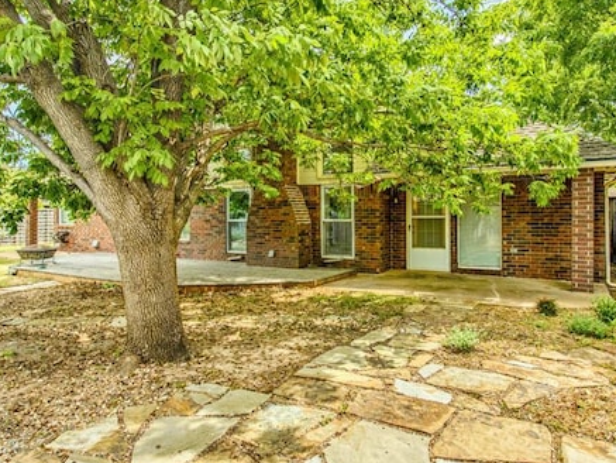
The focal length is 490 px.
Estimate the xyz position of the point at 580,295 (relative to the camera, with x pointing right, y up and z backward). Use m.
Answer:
(4.53, -1.06, -8.37)

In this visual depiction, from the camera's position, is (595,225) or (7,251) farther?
(7,251)

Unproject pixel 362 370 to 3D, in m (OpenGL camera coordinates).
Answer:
(0.51, -1.28, -4.63)

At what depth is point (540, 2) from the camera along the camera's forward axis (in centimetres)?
1109

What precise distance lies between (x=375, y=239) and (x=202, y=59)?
886 centimetres

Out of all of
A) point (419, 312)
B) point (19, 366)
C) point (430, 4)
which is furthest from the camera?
point (419, 312)

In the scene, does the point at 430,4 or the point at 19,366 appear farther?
the point at 430,4

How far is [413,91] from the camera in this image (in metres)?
4.67

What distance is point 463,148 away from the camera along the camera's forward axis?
5335 millimetres

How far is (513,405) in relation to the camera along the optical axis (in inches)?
151

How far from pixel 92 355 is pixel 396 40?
4.88 m

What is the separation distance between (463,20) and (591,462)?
16.1ft

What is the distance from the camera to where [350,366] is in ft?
15.6

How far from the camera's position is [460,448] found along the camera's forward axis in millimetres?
3222

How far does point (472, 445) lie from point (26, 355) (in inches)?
188

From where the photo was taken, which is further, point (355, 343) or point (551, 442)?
point (355, 343)

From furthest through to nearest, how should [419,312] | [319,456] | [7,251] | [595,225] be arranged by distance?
[7,251]
[595,225]
[419,312]
[319,456]

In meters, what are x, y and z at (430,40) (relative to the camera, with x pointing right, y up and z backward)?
(1.45, 2.27, -5.81)

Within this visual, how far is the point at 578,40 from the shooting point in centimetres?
1035

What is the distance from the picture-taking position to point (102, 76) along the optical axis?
4.45 m

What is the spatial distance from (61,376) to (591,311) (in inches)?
272

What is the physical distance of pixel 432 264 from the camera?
11436mm

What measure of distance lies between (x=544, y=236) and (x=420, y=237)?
8.60 ft
